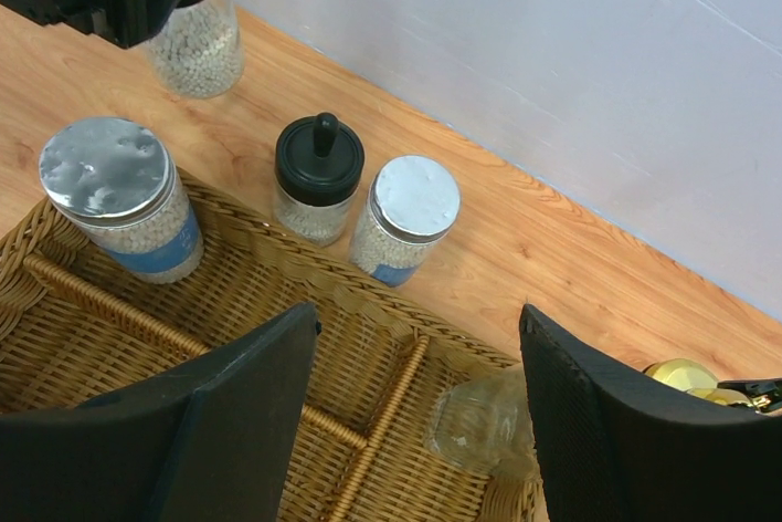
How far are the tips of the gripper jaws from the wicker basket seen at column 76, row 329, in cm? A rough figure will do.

32 cm

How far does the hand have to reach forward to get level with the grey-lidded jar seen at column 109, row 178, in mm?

99 mm

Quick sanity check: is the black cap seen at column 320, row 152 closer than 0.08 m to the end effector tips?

No

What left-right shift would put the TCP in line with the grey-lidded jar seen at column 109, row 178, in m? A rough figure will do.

Left 0.16 m

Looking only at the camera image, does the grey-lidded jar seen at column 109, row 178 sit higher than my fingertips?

Yes

